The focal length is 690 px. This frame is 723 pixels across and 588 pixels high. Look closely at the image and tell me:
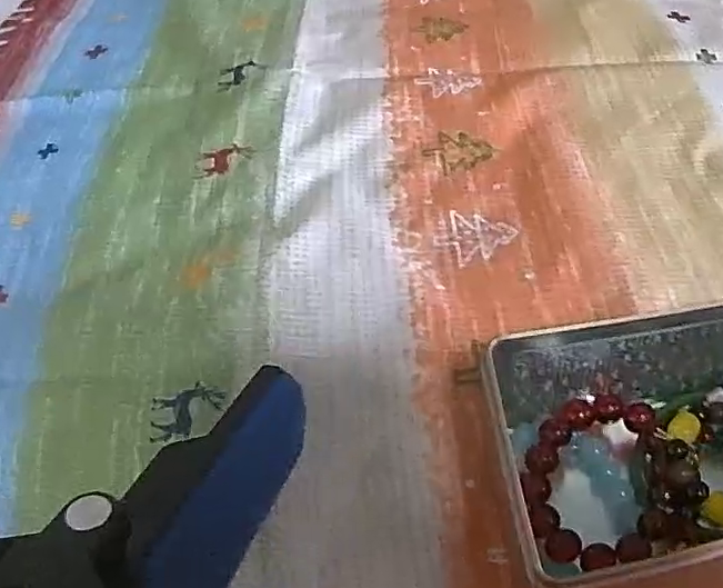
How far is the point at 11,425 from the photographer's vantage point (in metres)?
0.295

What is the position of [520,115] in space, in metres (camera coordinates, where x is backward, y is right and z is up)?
(-0.405, 0.097, 0.111)

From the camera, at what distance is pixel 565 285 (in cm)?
32.2

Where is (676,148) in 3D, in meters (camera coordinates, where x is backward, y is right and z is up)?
(-0.375, 0.189, 0.087)

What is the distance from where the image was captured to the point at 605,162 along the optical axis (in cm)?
37.4

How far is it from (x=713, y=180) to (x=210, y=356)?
0.294 meters

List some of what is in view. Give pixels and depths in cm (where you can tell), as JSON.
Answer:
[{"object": "striped cloth", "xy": [555, 123], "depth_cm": 39.7}, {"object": "red bead bracelet", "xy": [548, 452]}, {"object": "rectangular metal tin", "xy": [642, 338], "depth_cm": 23.4}, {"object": "yellow-and-dark bead bracelet", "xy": [715, 474]}]

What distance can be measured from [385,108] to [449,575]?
28.2cm

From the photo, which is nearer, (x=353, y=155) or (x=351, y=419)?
(x=351, y=419)

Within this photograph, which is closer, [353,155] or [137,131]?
[353,155]

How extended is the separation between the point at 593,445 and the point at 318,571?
0.121 meters

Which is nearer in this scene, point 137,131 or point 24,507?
point 24,507

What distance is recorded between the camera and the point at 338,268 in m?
0.339

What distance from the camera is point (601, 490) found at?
0.252 m

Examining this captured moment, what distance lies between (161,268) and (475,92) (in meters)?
0.226

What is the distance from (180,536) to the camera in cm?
8.6

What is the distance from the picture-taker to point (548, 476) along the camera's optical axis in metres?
0.251

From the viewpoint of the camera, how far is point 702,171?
0.361 metres
